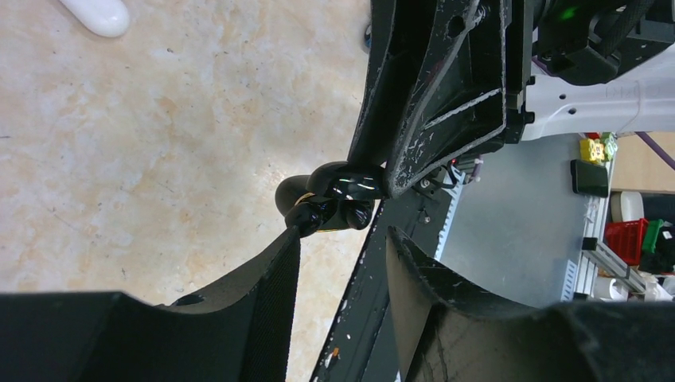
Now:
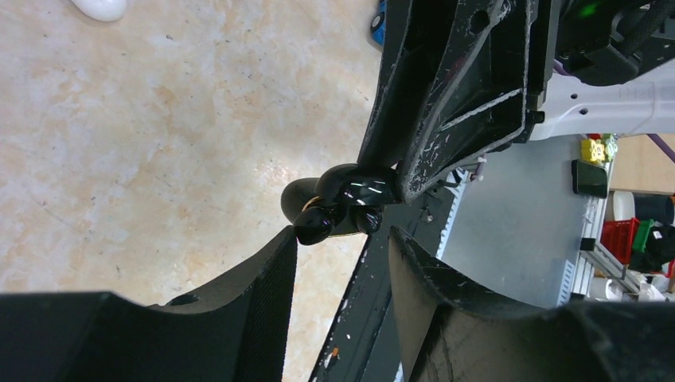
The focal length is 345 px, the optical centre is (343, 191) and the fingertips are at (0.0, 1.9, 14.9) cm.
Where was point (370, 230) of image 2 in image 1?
[359, 225]
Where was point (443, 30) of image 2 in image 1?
[426, 36]
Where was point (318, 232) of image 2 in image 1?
[307, 226]
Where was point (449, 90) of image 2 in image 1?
[430, 90]
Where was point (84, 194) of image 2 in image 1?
[91, 200]
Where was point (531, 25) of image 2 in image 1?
[505, 28]
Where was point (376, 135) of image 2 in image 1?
[364, 135]
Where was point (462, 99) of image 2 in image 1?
[444, 99]
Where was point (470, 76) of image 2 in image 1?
[452, 77]
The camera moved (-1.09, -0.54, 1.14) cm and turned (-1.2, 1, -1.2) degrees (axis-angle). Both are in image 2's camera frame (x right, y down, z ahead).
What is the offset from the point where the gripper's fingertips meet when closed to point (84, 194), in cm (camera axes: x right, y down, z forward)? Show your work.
Same point in image 1: (91, 200)
Lens distortion: small
Without the rotation = (91, 200) rotated by (1.2, -1, 1.2) degrees = (82, 187)
Parallax in y = 187 − 194 = -7 px, too small to triangulate
Depth by eye ≈ 28.9 cm
Right of the camera ≈ -22.0 cm
Down from the camera ≈ 0.3 cm
From the fingertips = (right, down, depth) − fingertips = (-22.0, 0.3, 28.9) − (0.0, 1.9, 14.9) = (-22.0, -1.6, 14.0) cm
Between the fingers? no
